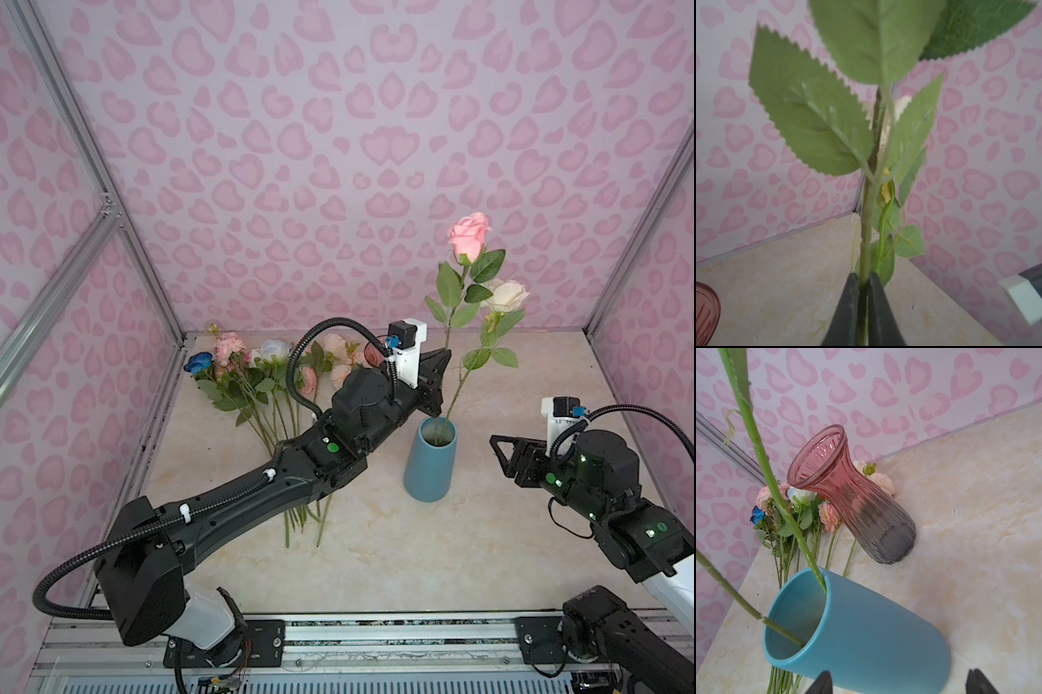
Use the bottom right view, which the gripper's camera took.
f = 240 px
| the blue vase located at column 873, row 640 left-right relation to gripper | left |
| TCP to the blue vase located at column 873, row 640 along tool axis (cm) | 7.6 |
